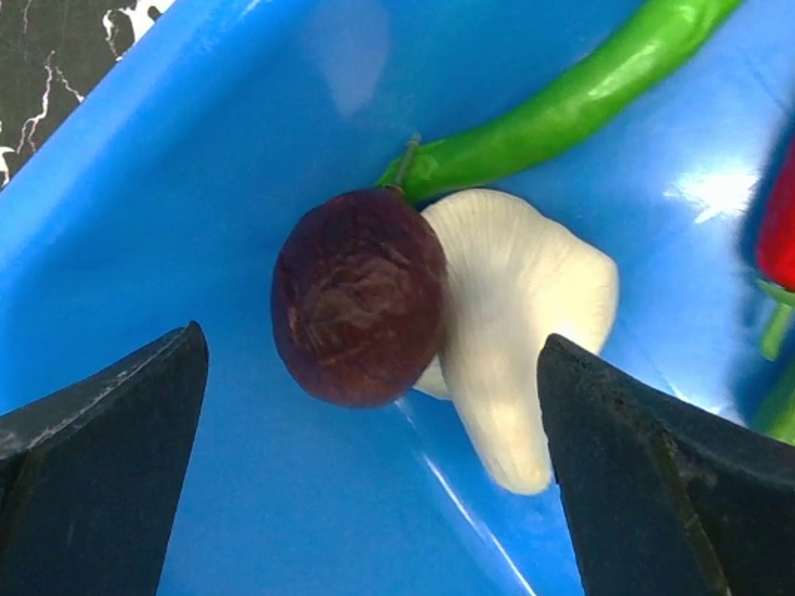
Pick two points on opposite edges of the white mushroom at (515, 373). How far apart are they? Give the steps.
Actual size ≈ 8.9 cm
Edges: (511, 490), (521, 199)
Size in the image = sqrt((521 - 511)^2 + (490 - 199)^2) = 291 px
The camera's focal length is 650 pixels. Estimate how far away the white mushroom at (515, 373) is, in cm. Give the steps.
Depth = focal length * actual size / size in the image = 650 * 8.9 / 291 = 19.9 cm
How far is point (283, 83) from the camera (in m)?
0.130
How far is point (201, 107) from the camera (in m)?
0.117
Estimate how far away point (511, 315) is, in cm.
19.5
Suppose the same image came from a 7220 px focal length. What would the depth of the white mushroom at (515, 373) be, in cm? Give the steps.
Depth = focal length * actual size / size in the image = 7220 * 8.9 / 291 = 220.8 cm
